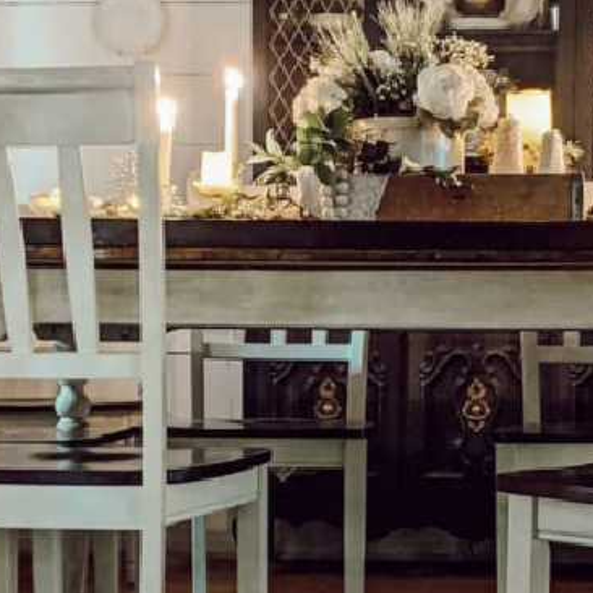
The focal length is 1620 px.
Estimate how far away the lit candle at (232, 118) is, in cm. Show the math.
Opposite edges: (233, 67), (233, 184)
Real span ≈ 24.7 cm
Span in pixels = 184 − 67 = 117 px
Depth = focal length × real span ÷ span in pixels = 1620 × 24.7 ÷ 117 = 342.0 cm
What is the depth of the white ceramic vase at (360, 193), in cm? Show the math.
Opposite edges: (322, 193), (385, 193)
Real span ≈ 9.7 cm
Span in pixels = 385 − 322 = 63 px
Depth = focal length × real span ÷ span in pixels = 1620 × 9.7 ÷ 63 = 249.4 cm
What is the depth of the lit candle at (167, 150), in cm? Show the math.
Opposite edges: (164, 94), (164, 194)
Real span ≈ 20.2 cm
Span in pixels = 194 − 94 = 100 px
Depth = focal length × real span ÷ span in pixels = 1620 × 20.2 ÷ 100 = 327.2 cm
